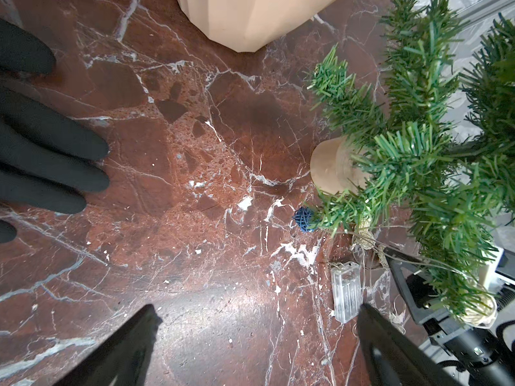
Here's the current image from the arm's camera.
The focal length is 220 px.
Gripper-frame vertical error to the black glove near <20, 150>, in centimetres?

up: 4.2

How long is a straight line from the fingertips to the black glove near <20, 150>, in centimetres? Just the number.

20.0

